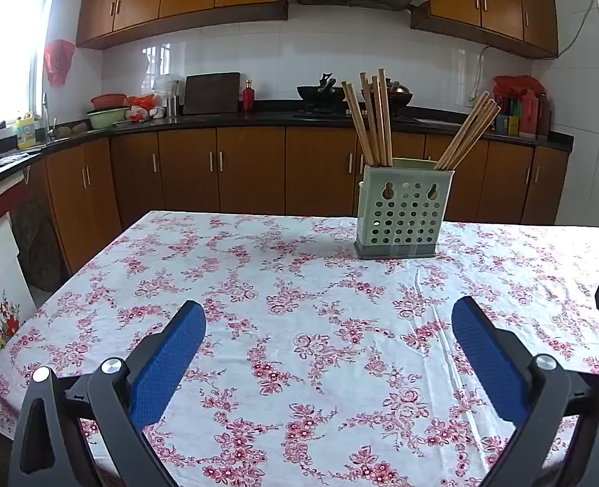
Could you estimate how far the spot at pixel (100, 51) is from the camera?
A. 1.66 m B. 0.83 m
A
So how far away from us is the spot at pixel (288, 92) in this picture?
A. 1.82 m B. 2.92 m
A
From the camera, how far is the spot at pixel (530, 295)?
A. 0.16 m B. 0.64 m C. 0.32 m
C
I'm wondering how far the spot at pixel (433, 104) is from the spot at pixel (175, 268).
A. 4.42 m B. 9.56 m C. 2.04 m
C
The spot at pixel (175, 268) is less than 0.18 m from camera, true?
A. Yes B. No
B
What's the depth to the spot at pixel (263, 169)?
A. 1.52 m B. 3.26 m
A
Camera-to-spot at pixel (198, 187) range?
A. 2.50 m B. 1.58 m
B
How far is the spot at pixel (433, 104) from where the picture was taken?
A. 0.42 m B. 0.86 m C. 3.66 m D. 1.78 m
D
